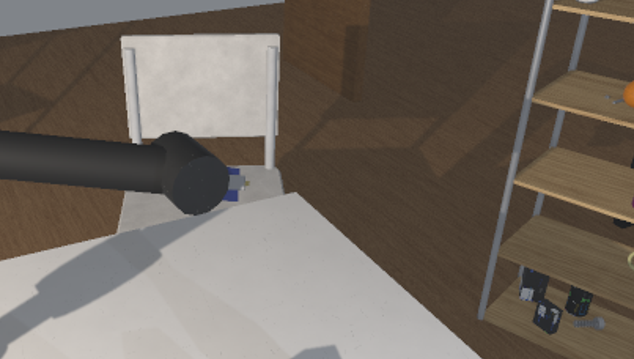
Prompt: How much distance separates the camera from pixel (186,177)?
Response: Somewhere near 0.87 metres.

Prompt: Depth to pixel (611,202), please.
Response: I'd say 1.94 metres.

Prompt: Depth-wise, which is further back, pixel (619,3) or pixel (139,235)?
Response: Pixel (619,3), I'd say.

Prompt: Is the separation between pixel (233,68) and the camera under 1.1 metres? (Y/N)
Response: N

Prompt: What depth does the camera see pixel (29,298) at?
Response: Approximately 1.18 metres.

